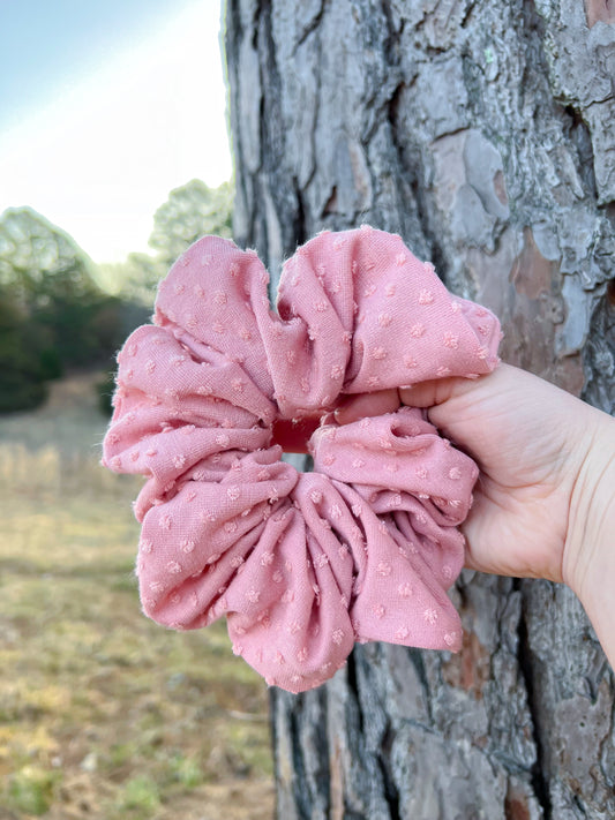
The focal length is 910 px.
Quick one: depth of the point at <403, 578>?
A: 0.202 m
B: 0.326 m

B

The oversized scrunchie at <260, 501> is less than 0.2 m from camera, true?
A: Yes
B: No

B

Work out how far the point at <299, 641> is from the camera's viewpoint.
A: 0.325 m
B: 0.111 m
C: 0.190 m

A

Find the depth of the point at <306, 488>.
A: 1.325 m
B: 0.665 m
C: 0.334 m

C

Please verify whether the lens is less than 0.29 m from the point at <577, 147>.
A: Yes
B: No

B

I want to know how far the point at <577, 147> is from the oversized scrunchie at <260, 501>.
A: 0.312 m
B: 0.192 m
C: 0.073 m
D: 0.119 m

B

